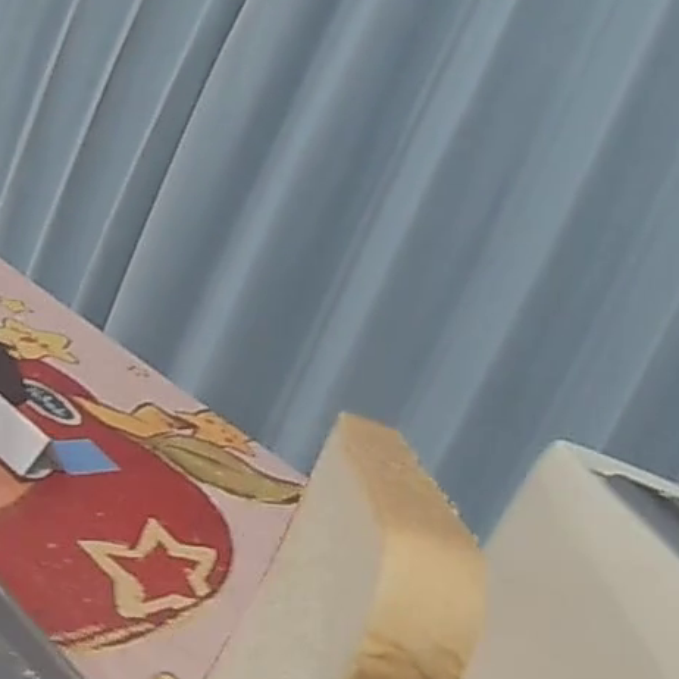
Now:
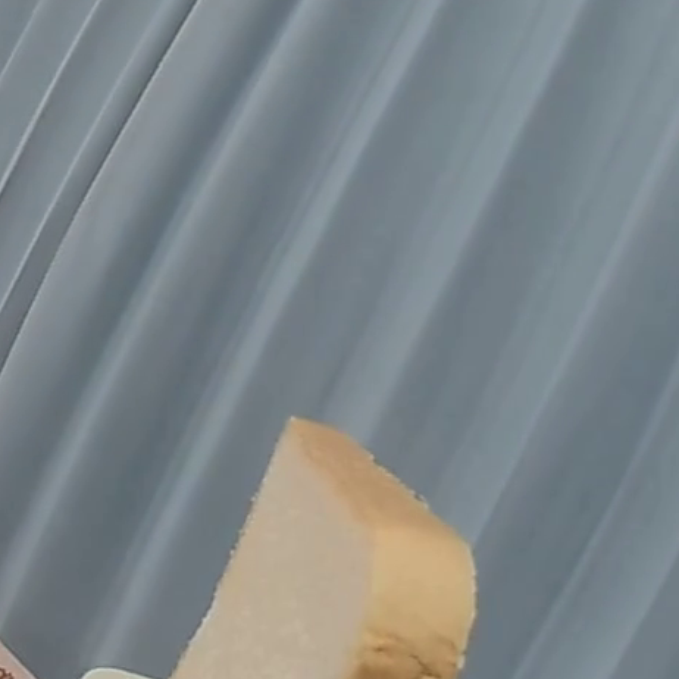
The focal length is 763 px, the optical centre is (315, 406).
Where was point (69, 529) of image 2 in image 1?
[227, 371]
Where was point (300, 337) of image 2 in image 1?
[464, 175]
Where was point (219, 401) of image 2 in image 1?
[381, 239]
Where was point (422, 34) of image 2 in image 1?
out of view
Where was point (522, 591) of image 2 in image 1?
out of view
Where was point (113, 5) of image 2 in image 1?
out of view
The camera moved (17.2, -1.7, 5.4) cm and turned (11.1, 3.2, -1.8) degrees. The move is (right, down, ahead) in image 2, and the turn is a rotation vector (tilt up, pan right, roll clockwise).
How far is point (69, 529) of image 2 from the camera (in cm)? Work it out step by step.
Match in image 1: (227, 371)
Lens distortion: too large to triangulate
Estimated depth: about 115.6 cm
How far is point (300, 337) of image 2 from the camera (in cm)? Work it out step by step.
Match in image 1: (464, 175)
Lens distortion: too large to triangulate
Estimated depth: about 100.5 cm
